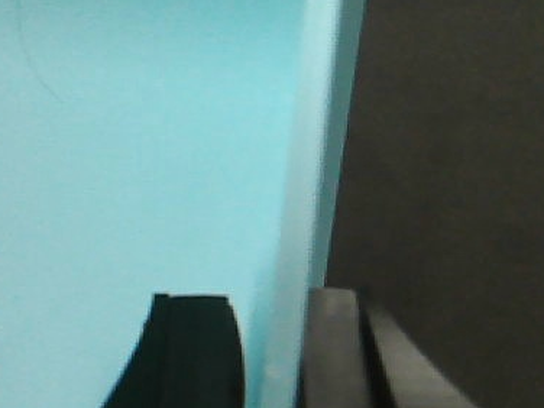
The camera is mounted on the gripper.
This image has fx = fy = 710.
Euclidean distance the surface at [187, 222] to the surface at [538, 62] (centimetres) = 55.4
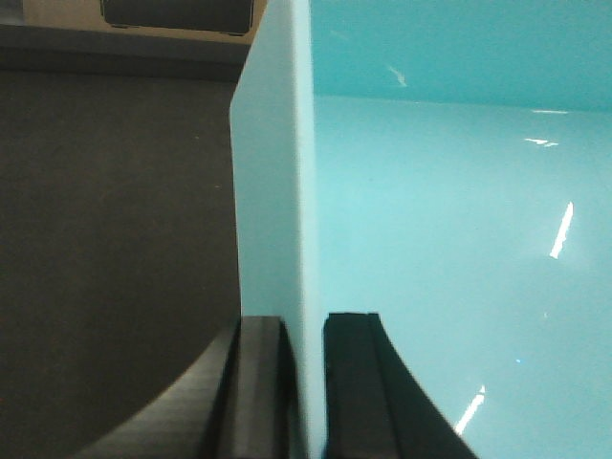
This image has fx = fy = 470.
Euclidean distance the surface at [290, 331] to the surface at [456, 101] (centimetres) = 18.9
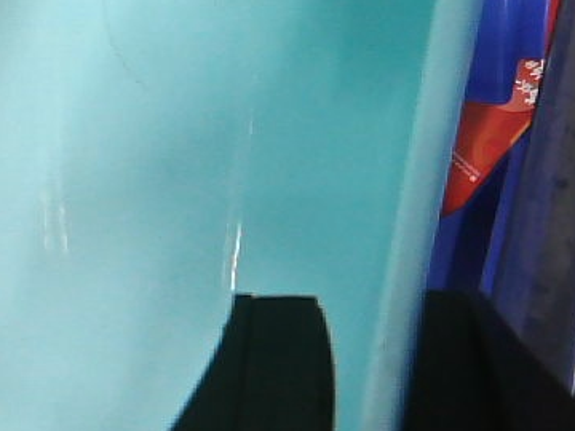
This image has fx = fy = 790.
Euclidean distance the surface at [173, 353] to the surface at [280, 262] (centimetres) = 3.7
